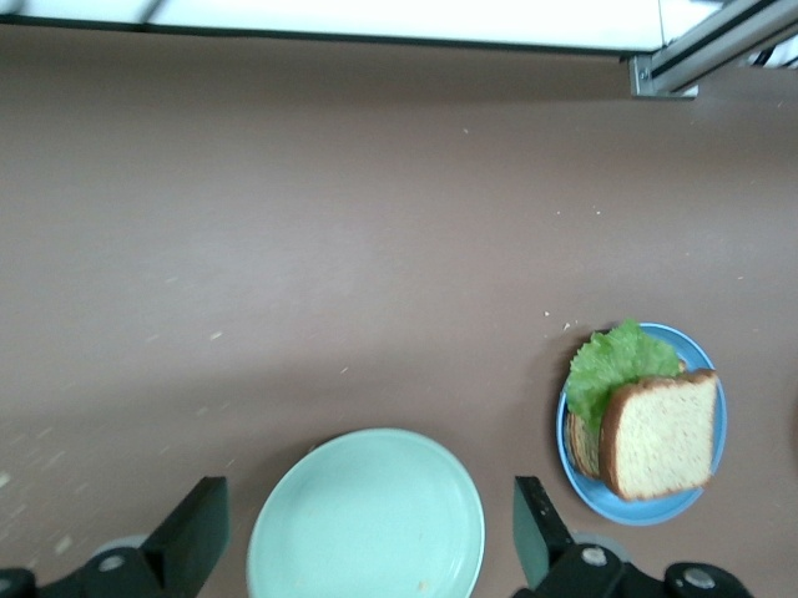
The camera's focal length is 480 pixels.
Not the length, the width: how wide is the sandwich at pixel (655, 430)?

Close to 6 in.

distance camera the sandwich at pixel (655, 430)

It's 17 in away.

